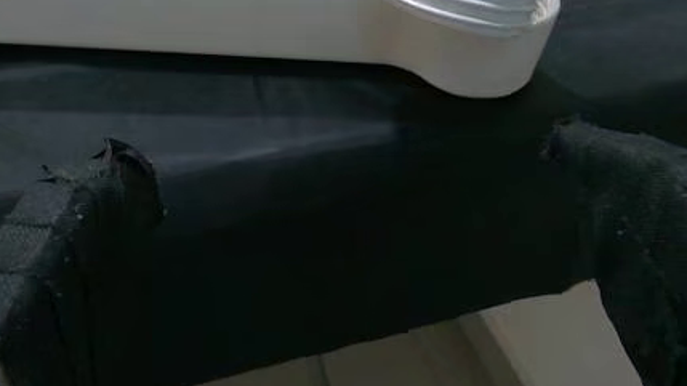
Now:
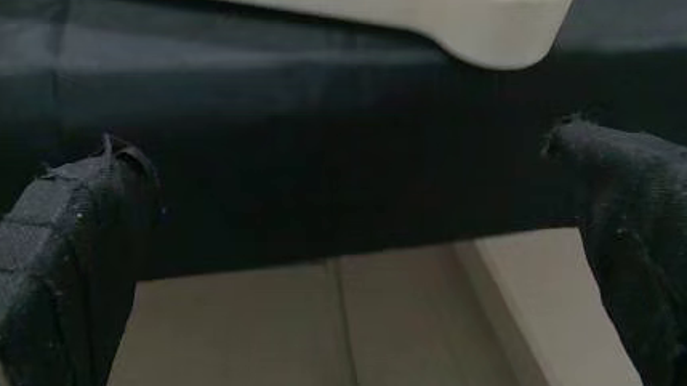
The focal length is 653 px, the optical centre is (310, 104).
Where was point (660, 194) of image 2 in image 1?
on the gripper
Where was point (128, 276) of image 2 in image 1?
on the gripper
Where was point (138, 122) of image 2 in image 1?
hidden
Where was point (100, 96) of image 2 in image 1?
hidden
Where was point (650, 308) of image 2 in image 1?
on the gripper
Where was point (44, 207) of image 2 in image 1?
on the gripper
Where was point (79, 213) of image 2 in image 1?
on the gripper
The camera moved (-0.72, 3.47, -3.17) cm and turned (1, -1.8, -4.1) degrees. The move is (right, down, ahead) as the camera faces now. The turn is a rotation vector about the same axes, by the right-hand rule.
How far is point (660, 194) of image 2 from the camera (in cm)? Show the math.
Same point in image 1: it moves with the camera, so can't triangulate
Depth ≈ 7.8 cm
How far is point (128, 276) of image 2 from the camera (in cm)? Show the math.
Same point in image 1: it moves with the camera, so can't triangulate
Depth ≈ 9.2 cm
